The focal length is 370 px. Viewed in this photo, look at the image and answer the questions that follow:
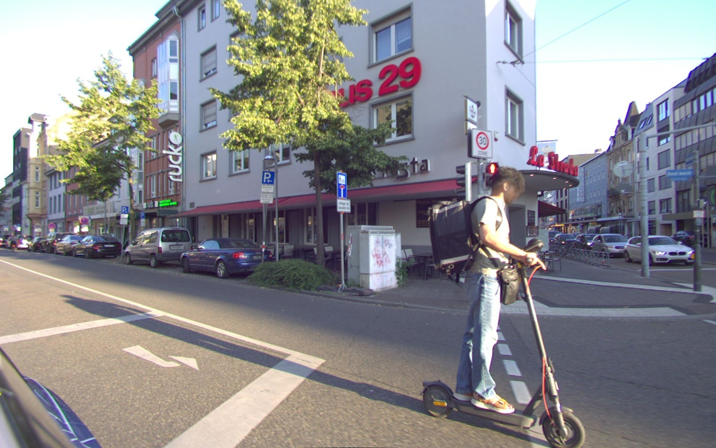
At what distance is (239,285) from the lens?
11.5 meters

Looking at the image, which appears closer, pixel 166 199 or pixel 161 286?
pixel 161 286

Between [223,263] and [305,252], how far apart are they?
187 inches

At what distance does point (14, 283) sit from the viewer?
11752 mm

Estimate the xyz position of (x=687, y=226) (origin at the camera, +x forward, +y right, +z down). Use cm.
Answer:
(4668, 4209, 48)

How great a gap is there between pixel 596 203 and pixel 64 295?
87.2 meters

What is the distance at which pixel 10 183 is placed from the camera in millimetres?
76074

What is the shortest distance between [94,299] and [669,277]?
18554 mm

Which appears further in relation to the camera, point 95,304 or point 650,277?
point 650,277

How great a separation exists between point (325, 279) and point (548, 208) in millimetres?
14091

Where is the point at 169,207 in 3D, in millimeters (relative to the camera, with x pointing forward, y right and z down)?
(25710, -12646, -997)

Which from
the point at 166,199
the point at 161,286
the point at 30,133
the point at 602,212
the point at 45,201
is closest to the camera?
the point at 161,286

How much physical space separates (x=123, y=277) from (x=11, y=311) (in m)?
6.37

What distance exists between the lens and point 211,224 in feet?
72.7

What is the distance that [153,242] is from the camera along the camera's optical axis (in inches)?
661

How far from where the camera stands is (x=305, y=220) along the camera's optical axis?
55.8 ft

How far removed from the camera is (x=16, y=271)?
1557 centimetres

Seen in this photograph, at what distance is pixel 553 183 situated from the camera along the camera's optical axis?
13.0 meters

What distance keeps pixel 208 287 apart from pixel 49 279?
244 inches

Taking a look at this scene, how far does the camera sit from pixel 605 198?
233 ft

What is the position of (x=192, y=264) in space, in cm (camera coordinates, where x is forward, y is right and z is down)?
(1373, -590, 151)

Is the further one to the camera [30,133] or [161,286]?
[30,133]

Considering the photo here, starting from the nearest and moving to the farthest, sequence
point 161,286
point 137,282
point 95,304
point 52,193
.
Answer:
point 95,304 < point 161,286 < point 137,282 < point 52,193
